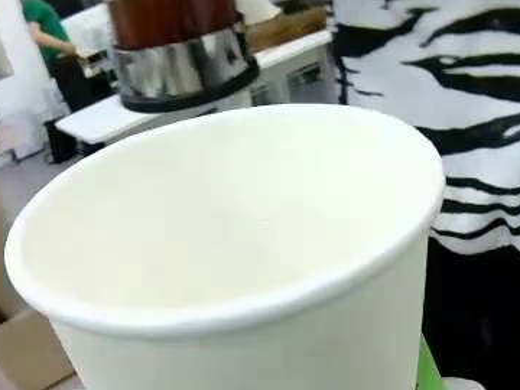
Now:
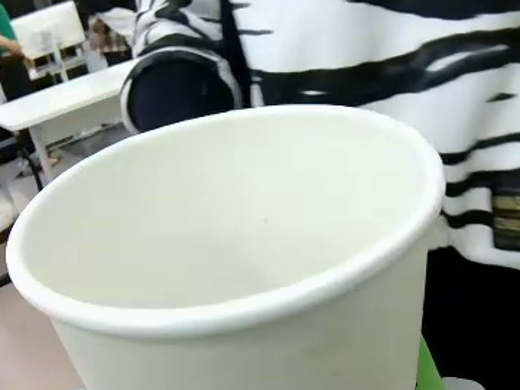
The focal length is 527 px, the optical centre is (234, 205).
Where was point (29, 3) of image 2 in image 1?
[76, 1]
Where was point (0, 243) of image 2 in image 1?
hidden
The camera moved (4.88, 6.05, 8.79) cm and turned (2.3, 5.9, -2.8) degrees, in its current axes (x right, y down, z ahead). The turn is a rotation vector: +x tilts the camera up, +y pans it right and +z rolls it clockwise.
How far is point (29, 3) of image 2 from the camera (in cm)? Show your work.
Match in image 1: (76, 1)
Lens distortion: too large to triangulate
Depth by eye ≈ 586.8 cm
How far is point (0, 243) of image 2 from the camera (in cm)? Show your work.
Match in image 1: hidden, so can't triangulate
Depth by eye ≈ 50.2 cm
